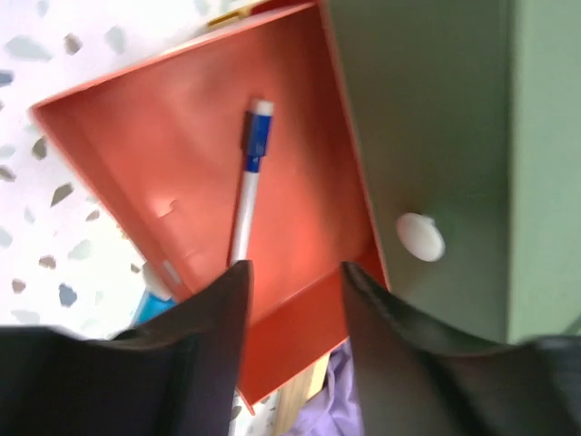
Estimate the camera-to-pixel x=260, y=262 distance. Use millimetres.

It's 242 mm away.

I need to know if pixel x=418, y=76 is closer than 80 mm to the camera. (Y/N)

N.

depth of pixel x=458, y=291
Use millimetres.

That's 148 mm.

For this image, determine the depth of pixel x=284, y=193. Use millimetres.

Its depth is about 230 mm.

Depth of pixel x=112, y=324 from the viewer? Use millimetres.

Roughly 286 mm.

